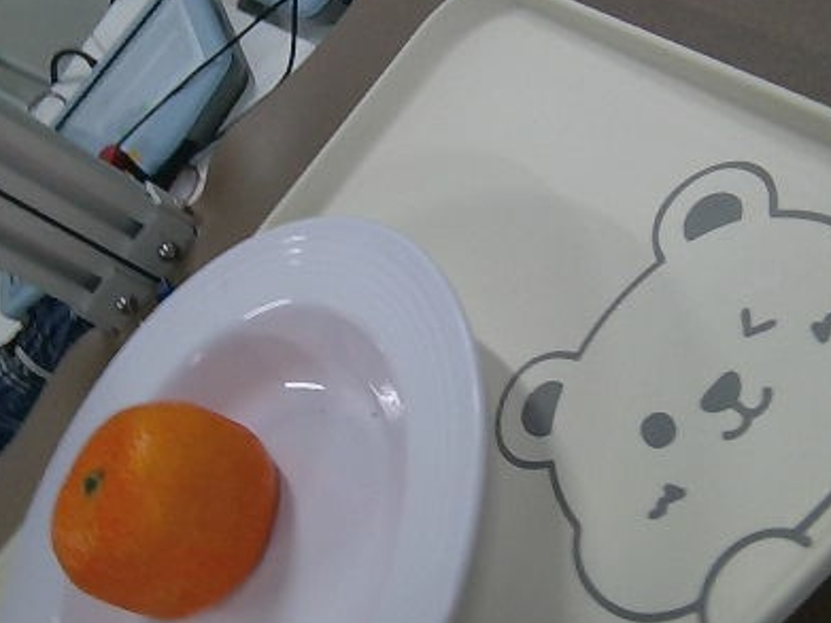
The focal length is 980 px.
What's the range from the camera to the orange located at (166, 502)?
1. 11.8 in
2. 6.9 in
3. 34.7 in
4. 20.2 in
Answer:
1
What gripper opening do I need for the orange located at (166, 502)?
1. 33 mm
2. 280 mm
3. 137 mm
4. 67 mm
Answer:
4
